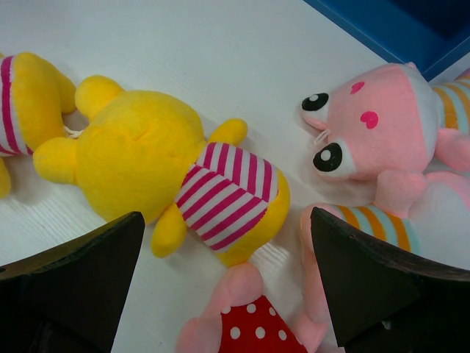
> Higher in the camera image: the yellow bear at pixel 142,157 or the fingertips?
the yellow bear at pixel 142,157
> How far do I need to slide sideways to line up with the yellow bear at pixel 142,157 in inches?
left: 2.5 inches
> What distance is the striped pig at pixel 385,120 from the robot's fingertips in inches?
around 6.5 inches
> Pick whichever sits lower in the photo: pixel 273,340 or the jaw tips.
pixel 273,340
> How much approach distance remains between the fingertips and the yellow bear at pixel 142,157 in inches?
around 2.6 inches
